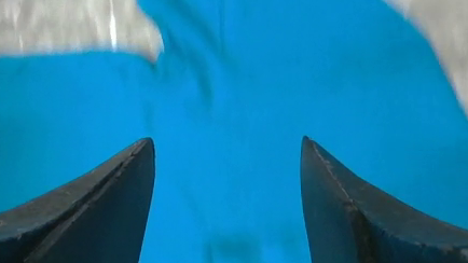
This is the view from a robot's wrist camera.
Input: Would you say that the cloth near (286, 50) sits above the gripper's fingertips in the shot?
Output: yes
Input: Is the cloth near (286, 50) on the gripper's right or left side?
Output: right
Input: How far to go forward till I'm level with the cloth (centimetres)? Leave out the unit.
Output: 16.1
